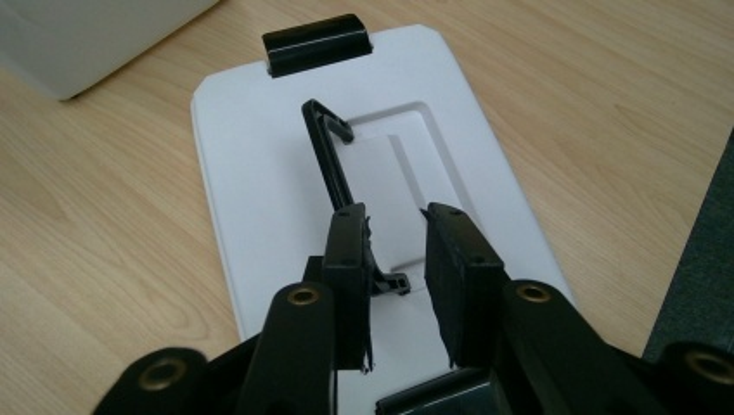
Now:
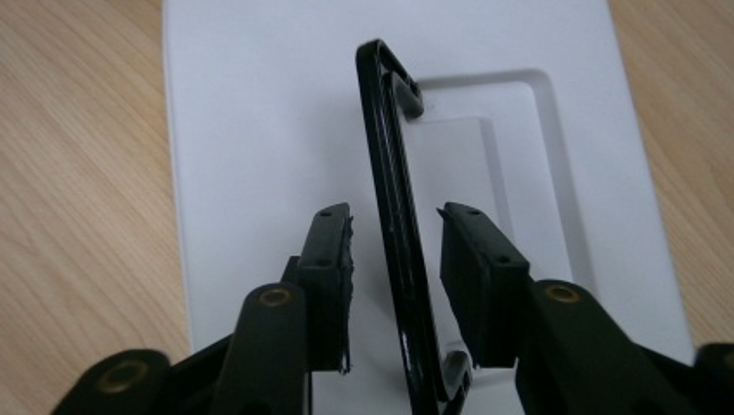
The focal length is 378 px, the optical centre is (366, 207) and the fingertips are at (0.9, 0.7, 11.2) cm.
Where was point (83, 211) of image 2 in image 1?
[153, 237]
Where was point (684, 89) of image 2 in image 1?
[521, 93]
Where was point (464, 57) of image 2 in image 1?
[375, 101]
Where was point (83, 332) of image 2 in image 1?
[162, 314]
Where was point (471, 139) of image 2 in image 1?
[386, 149]
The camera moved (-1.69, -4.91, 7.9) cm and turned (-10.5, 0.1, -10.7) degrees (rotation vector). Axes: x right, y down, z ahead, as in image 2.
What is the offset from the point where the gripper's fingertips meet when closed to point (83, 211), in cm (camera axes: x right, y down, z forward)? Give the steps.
Same point in image 1: (153, 237)
Lens distortion: small
Corrected for the turn = (153, 237) rotated by (10.5, -0.1, 10.7) degrees = (154, 127)
Shift in y = 127 - 211 = -84 px
Pixels from centre = 127 - 207 = -80 px
Depth = (focal length * move down - pixels from centre * move ahead) / shift = (378 * (-4.91) - (-80) * 7.9) / (-84) = (-1855.98 - (-632)) / (-84) = -1223.98 / (-84) = 14.6 cm
Right of the camera = (x - centre x) * depth / focal length = (83 - 366) * 14.6 / 378 = -10.9 cm
Down from the camera = (y - centre y) * depth / focal length = (211 - 207) * 14.6 / 378 = 0.2 cm
From the fingertips = (right, down, depth) - fingertips = (-10.9, 0.2, 14.6) - (0.9, 0.7, 11.2) = (-11.8, -0.5, 3.4) cm
Would the fingertips close on that exact spot? no
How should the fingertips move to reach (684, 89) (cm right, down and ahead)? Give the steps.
Same point in image 1: (521, 93)
Lens distortion: small
Corrected for the turn = (521, 93) rotated by (10.5, -0.1, 10.7) degrees = (557, 47)
Shift in x = 557 - 684 = -127 px
Pixels from centre = 557 - 366 = 191 px
Depth = (focal length * move right - pixels from centre * move ahead) / shift = (378 * (-1.69) - 191 * 7.9) / (-127) = (-638.82 - 1508.9) / (-127) = -2147.72 / (-127) = 16.9 cm
Right of the camera ≈ 14.4 cm
Down from the camera ≈ -5.4 cm
From the fingertips = (right, down, depth) - fingertips = (14.4, -5.4, 16.9) - (0.9, 0.7, 11.2) = (13.5, -6.1, 5.7) cm
Would the fingertips close on that exact spot? no
